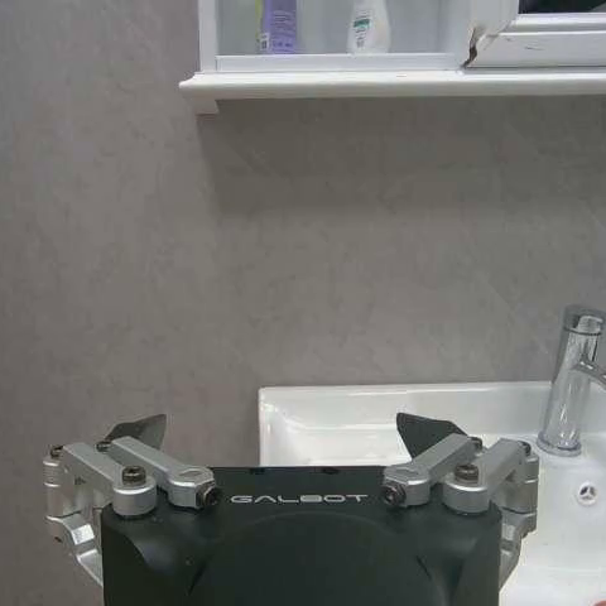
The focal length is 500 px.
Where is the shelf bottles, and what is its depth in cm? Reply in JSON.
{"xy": [279, 23], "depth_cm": 53.0}
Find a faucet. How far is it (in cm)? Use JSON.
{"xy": [577, 380], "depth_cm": 61.1}
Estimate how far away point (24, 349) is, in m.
0.695
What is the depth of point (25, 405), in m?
0.713
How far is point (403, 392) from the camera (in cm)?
68.5
